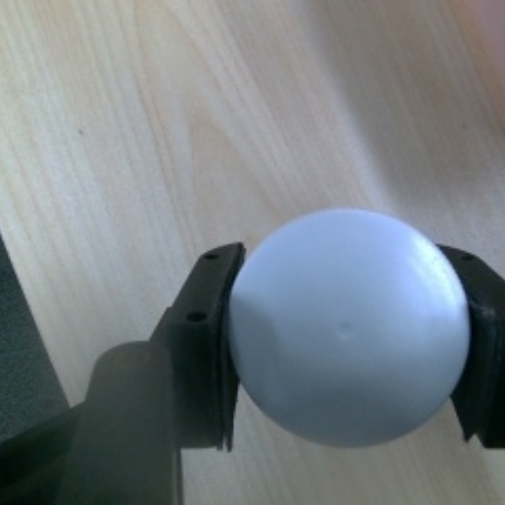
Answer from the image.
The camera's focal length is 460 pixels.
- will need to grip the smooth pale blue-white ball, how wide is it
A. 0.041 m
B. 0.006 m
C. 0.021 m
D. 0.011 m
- A. 0.041 m
